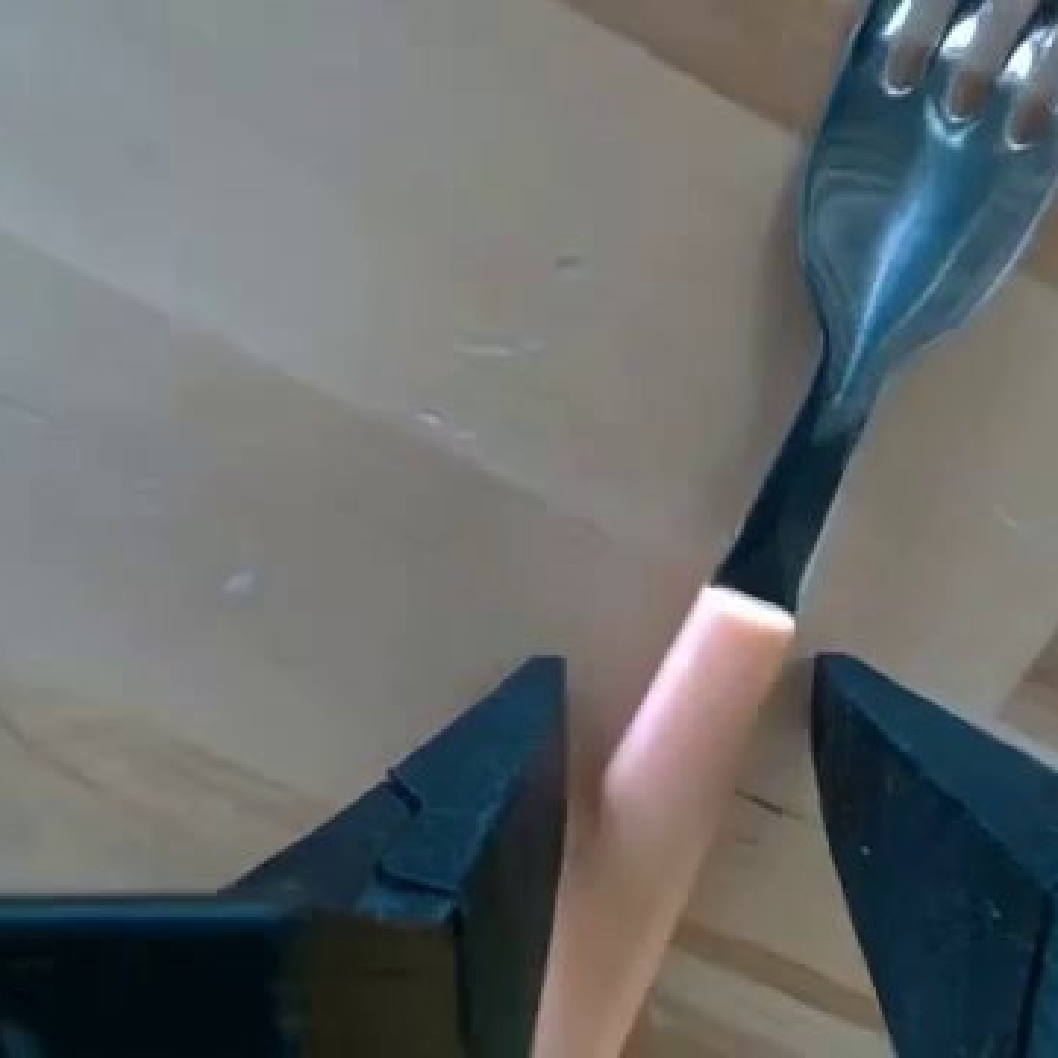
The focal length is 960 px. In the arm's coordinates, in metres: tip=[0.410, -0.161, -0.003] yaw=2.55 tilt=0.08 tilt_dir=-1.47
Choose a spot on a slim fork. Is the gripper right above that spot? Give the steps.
Slim fork: at (833, 442)
Spot straight below the gripper: (701, 696)
Offset right in the image ≈ 0.014 m
Offset up in the image ≈ 0.030 m
Image right, in the arm's axes = (cos(yaw), sin(yaw)) = (cos(2.55), sin(2.55)) = (-0.830, 0.558)
Image up, in the arm's axes = (-sin(yaw), cos(yaw)) = (-0.558, -0.830)
Move = offset right * image right + offset up * image up = 0.014 * (-0.830, 0.558) + 0.030 * (-0.558, -0.830) = (-0.028, -0.017) m
New position = tip + move = (0.410, -0.161) + (-0.028, -0.017) = (0.382, -0.178) m
Length of the move = sqrt((-0.028)^2 + (-0.017)^2) = 0.033 m
Lined up (within 0.02 m)? 0.033 >= 0.02, so no
